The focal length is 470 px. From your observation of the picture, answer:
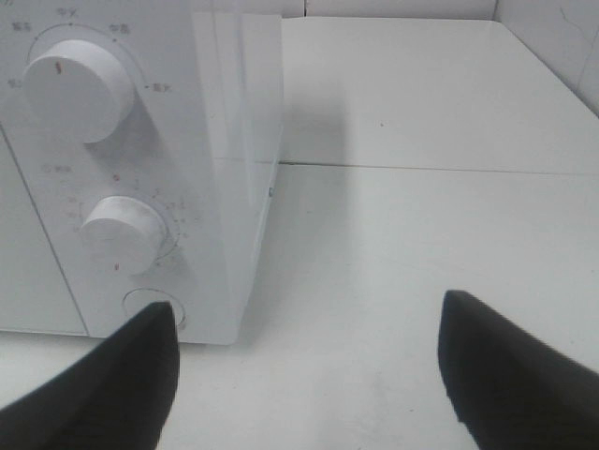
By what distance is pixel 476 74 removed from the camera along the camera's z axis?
73.8 centimetres

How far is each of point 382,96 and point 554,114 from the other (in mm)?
229

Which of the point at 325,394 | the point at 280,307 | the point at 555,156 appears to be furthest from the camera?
the point at 555,156

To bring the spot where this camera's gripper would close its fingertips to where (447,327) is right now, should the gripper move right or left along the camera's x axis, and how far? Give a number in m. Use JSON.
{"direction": "right", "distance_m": 0.035}

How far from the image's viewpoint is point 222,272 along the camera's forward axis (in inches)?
9.74

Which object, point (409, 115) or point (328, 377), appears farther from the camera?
point (409, 115)

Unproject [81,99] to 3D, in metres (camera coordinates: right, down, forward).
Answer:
(-0.081, -0.040, 0.175)

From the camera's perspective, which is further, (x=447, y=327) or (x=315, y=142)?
(x=315, y=142)

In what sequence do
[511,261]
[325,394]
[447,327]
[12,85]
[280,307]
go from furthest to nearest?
[511,261], [280,307], [325,394], [12,85], [447,327]

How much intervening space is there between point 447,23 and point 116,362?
1017 mm

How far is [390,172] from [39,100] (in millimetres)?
367

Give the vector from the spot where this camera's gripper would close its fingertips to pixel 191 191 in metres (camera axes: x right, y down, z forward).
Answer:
(-0.050, -0.039, 0.095)

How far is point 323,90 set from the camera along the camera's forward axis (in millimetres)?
636

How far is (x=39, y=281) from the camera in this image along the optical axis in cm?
25.6

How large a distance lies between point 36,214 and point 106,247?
0.138 feet

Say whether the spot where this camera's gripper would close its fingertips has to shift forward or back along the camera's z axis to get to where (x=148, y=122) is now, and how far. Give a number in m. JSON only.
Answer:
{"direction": "forward", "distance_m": 0.075}

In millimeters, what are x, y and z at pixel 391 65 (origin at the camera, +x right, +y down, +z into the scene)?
(145, -226, 747)

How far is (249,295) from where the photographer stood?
316 mm

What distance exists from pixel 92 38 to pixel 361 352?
0.235 meters

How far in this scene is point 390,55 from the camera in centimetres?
78.4

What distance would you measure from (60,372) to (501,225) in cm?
41.8

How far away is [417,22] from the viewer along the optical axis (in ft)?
3.130

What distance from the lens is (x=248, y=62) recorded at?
28.1cm

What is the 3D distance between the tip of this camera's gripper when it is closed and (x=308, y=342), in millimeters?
196

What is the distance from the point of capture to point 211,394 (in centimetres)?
27.4

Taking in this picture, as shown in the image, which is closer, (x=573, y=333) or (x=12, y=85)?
(x=12, y=85)

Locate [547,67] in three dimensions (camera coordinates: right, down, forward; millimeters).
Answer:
(384, -218, 736)
